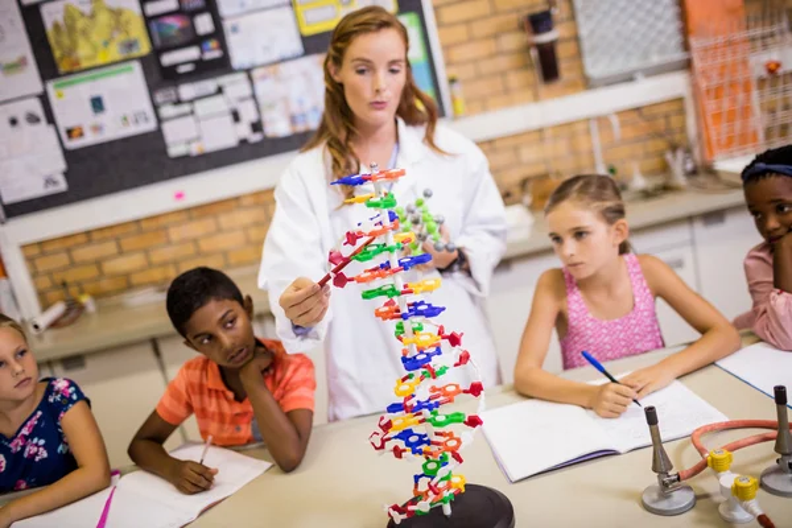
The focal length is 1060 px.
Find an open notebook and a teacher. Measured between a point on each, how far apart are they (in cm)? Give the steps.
Open notebook: pixel (585, 432), depth ≈ 180.3 cm
Teacher: pixel (322, 217), depth ≈ 219.3 cm
Offset in the image plane ≈ 60.7 cm
Depth offset = 219.3 − 180.3 = 39.0 cm
Total distance = √(offset in the image plane² + depth offset²) = √(60.7² + 39.0²) = 72.1 cm
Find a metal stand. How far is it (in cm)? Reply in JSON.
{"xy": [665, 481], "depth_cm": 159.2}
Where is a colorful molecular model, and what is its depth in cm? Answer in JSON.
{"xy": [417, 341], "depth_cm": 154.8}
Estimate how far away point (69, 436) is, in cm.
205.4
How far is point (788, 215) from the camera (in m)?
2.017
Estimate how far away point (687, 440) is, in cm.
173.4
